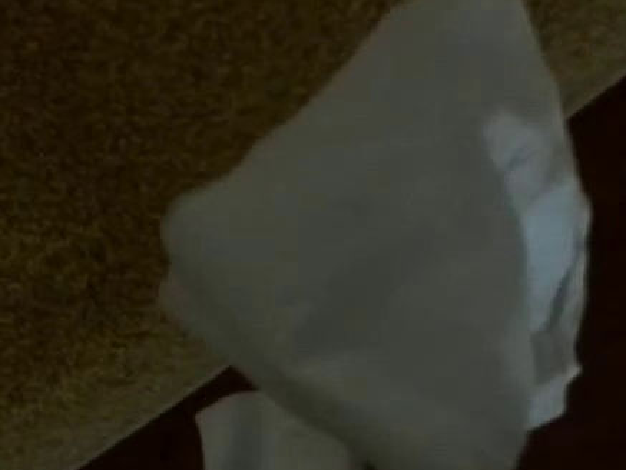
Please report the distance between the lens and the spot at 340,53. About 20.6 centimeters from the camera.
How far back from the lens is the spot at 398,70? 14.1 centimeters, roughly.
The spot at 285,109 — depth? Around 20.9 centimeters.
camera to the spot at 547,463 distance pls I'd estimate 22.3 centimeters.
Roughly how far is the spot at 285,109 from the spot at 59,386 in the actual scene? 7.5 centimeters
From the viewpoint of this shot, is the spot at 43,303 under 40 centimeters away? Yes
